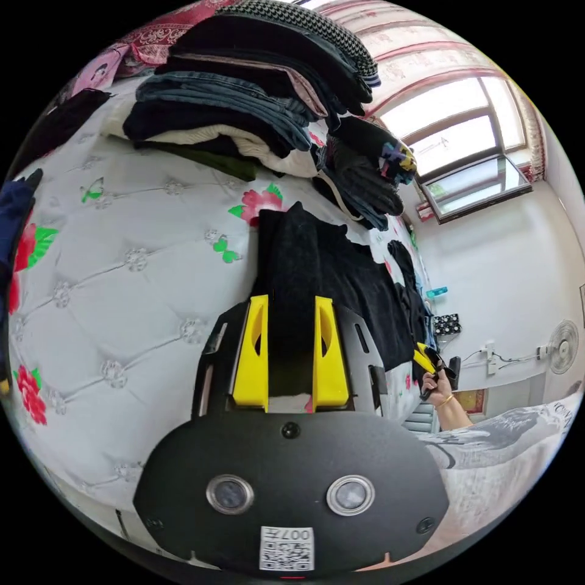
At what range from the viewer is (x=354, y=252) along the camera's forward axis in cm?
50.0

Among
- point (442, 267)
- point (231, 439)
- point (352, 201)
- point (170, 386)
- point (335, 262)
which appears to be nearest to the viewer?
point (231, 439)

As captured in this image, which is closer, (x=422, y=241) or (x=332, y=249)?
(x=332, y=249)

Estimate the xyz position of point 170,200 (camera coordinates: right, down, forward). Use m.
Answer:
(-0.204, -0.157, 0.207)

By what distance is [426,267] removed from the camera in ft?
5.89

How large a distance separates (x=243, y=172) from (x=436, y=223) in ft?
8.36

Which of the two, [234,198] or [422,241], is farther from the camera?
[422,241]

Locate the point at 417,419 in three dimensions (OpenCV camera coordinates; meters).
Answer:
(1.440, 1.436, 1.382)

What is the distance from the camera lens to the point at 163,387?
0.15 meters

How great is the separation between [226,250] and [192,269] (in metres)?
0.07

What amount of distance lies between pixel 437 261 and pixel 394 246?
1.42 meters

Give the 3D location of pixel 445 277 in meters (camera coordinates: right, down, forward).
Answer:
(1.806, -0.240, 1.584)

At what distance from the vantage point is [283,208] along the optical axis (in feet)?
1.22

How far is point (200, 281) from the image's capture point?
22.1 centimetres

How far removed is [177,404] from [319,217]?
0.53m

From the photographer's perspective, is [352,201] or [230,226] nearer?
[230,226]

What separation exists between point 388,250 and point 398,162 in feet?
1.79

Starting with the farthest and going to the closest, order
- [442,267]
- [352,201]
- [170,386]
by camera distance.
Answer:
[442,267] > [352,201] > [170,386]

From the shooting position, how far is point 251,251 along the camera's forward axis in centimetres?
29.0

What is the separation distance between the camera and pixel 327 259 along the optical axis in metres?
0.40

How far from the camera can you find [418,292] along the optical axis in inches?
38.43

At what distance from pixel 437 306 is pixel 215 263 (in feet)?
7.37

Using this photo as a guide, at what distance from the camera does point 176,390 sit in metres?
0.16
